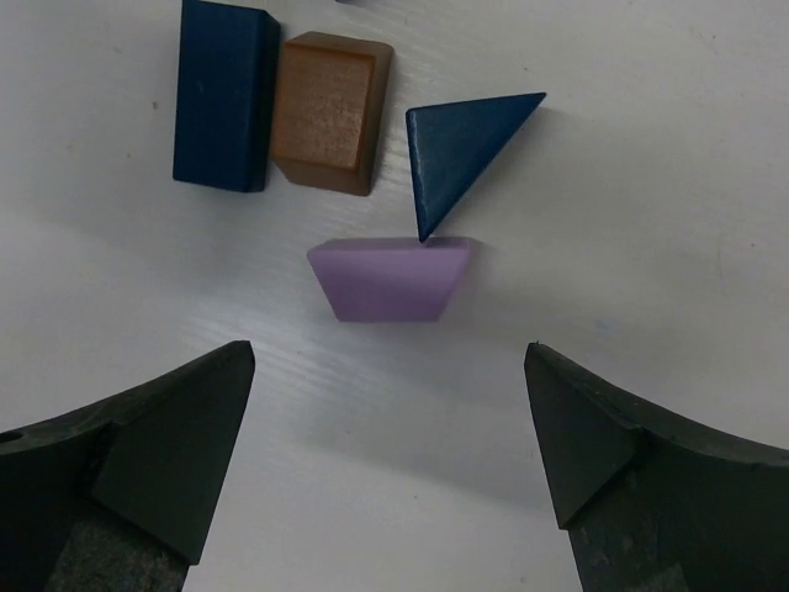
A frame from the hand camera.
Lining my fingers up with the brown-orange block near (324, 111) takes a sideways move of 0.020 m to the left.
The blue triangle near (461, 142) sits 0.067 m from the gripper's fingertips.
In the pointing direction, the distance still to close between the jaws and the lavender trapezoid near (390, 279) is 0.020 m.
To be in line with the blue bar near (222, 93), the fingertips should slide 0.056 m to the left.
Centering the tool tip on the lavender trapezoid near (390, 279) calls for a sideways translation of 0.001 m to the right.
